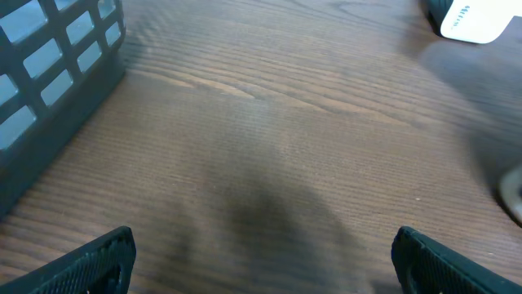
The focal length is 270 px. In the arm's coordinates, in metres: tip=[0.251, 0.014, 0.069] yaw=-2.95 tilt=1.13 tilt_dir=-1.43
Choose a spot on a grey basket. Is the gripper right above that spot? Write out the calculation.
Grey basket: at (62, 35)
Going straight down, the gripper lands at: (244, 286)
Offset right in the picture ~ -0.122 m
Offset up in the picture ~ 0.116 m
Picture right, in the arm's axes = (cos(yaw), sin(yaw)) = (cos(-2.95), sin(-2.95)) = (-0.982, -0.190)
Picture up, in the arm's axes = (-sin(yaw), cos(yaw)) = (0.190, -0.982)
Move = offset right * picture right + offset up * picture up = -0.122 * (-0.982, -0.190) + 0.116 * (0.190, -0.982) = (0.142, -0.091) m
Target = tip + move = (0.251, 0.014) + (0.142, -0.091) = (0.393, -0.077) m
Length of the move = sqrt(0.142**2 + (-0.091)**2) = 0.169 m
Lined up (within 0.02 m)? 0.169 >= 0.02, so no
